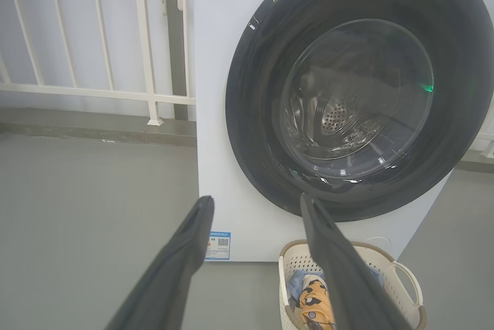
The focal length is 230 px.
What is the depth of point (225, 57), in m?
0.37
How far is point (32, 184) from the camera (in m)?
0.83
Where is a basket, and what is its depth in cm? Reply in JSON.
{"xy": [295, 259], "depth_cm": 58.8}
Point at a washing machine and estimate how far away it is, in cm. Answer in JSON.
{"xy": [344, 84], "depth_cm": 44.4}
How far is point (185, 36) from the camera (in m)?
1.08
